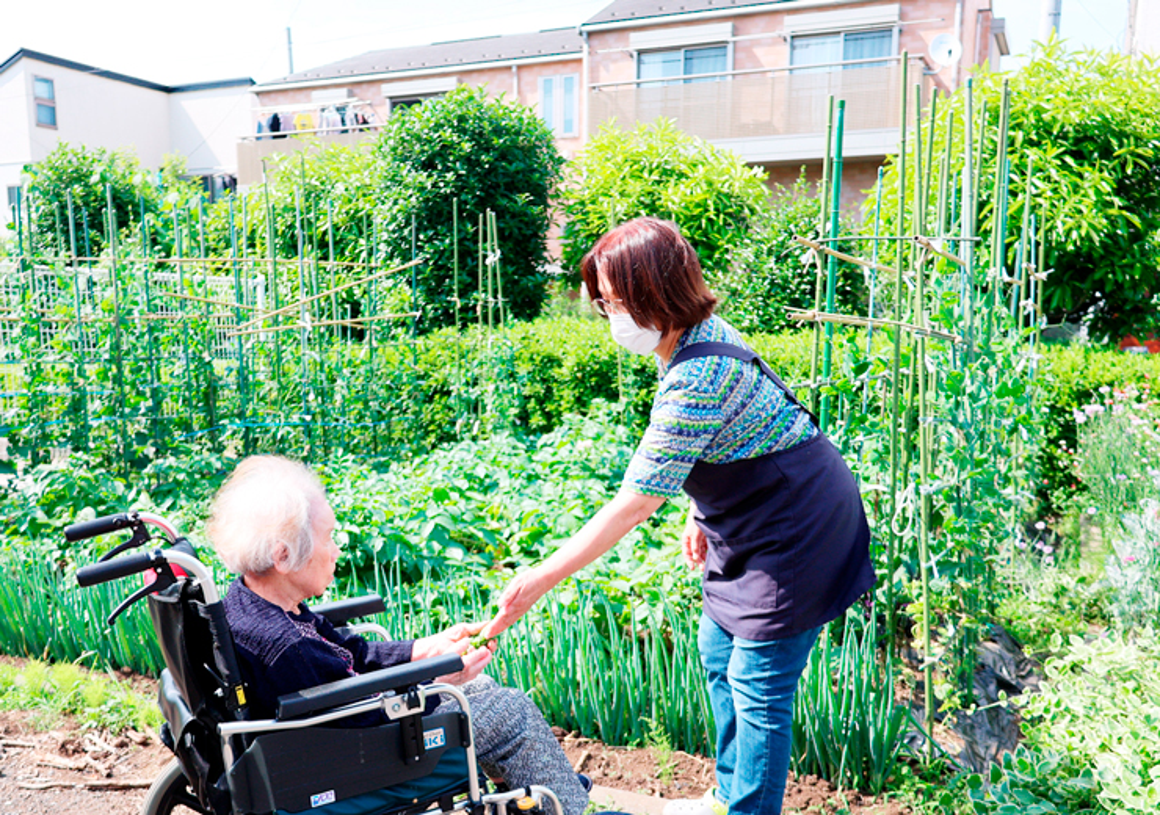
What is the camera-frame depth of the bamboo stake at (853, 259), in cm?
229.3
